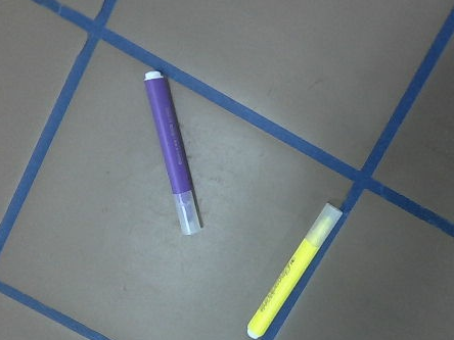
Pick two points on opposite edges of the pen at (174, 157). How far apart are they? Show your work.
Physical size ≈ 13.3 cm
Edges: (153, 72), (194, 233)
Size in the image = √((194 − 153)² + (233 − 72)²) = 166 px
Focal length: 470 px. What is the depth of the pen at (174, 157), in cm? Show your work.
Depth = focal length × physical size ÷ size in the image = 470 × 13.3 ÷ 166 = 37.7 cm
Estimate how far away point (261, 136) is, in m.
0.39
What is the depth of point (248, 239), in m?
0.40
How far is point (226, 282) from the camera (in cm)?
41.1
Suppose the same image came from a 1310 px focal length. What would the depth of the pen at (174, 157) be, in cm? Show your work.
Depth = focal length × physical size ÷ size in the image = 1310 × 13.3 ÷ 166 = 105.0 cm
